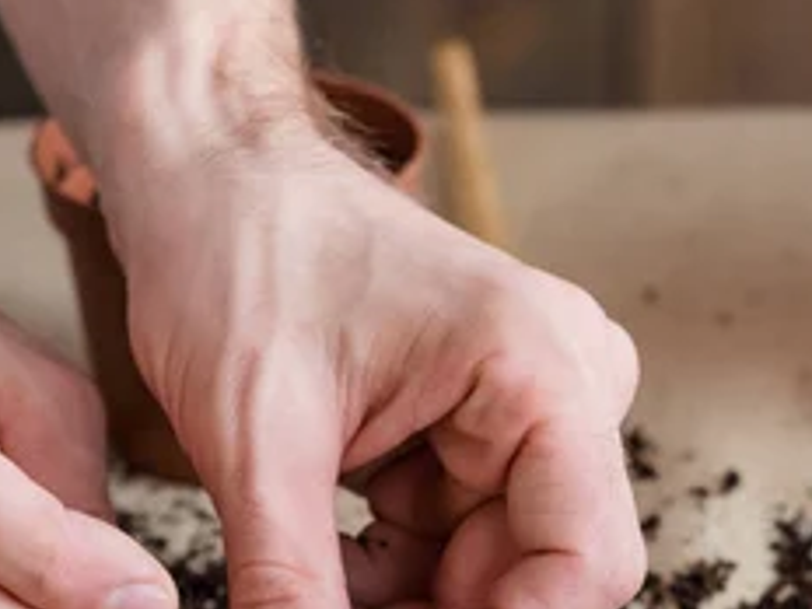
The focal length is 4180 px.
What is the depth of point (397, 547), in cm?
101.1
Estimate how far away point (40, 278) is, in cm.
124.6
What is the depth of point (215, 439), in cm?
96.5
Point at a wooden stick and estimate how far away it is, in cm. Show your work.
Pixel: (467, 148)
Edge pixels: (449, 43), (488, 243)
Span in the image = √((488 - 449)² + (243 - 43)²) = 204 px
Actual span ≈ 6.1 cm
Distance from the camera = focal length × actual span / span in the image = 4180 × 6.1 / 204 = 125.0 cm
